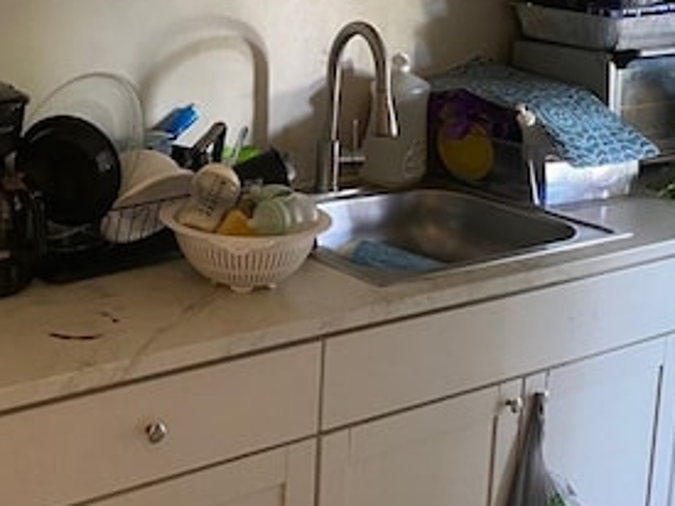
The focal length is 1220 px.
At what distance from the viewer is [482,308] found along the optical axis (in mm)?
1982

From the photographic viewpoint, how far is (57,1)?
6.49ft

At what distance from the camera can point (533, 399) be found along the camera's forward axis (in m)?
2.12

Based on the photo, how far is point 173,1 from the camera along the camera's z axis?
2.13m

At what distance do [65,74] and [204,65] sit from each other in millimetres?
301

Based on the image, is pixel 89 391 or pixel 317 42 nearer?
pixel 89 391

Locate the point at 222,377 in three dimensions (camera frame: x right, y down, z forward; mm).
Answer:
(-157, 166, 1662)

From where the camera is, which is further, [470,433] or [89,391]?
[470,433]

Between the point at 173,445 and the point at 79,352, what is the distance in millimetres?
192

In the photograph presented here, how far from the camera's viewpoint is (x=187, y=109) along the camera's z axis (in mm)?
2179

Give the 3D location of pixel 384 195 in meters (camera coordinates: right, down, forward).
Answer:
(0.09, -0.11, 2.42)

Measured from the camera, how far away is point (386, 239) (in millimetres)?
2447

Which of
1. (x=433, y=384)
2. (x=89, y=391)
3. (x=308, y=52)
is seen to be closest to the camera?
(x=89, y=391)

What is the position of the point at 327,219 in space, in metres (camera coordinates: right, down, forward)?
(-0.02, -0.05, 1.88)

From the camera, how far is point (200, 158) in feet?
6.80

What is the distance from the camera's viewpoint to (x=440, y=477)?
204 cm

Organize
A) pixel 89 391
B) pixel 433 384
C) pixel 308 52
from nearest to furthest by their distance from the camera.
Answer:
pixel 89 391 → pixel 433 384 → pixel 308 52

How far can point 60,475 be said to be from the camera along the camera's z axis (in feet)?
5.01

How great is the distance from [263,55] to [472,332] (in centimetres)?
69

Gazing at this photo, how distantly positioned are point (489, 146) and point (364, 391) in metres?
0.77

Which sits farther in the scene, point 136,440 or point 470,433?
point 470,433

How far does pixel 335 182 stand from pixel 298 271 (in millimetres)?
467

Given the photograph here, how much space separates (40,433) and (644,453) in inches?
51.1
